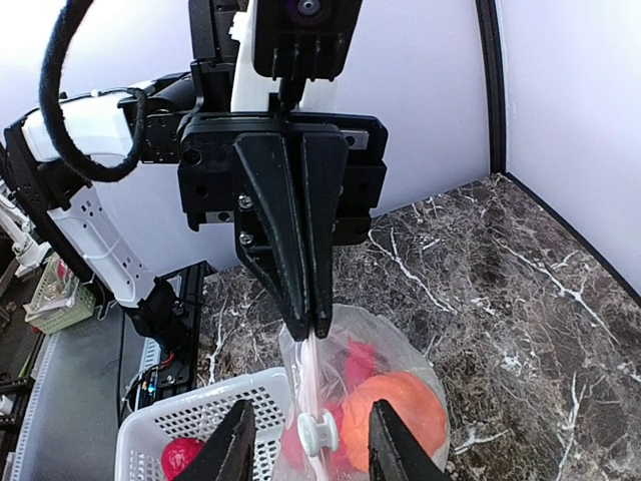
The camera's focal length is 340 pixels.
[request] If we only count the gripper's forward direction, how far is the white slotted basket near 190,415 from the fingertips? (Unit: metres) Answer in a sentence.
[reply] Along the gripper's pointing direction, the white slotted basket near 190,415 lies ahead of the fingertips by 0.182 metres.
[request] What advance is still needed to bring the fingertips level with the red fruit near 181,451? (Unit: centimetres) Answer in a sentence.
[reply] The red fruit near 181,451 lies ahead of the gripper tips, along the gripper axis, by 13.8 centimetres.
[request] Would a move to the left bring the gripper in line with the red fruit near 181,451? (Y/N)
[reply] Y
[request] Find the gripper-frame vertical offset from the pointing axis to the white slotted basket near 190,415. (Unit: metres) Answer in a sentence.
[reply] The up/down move of the end effector in its own frame that lines it up with the white slotted basket near 190,415 is 0.271 metres down.
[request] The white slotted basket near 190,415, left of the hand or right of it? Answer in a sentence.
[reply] The side of the gripper that the white slotted basket near 190,415 is on is the left.
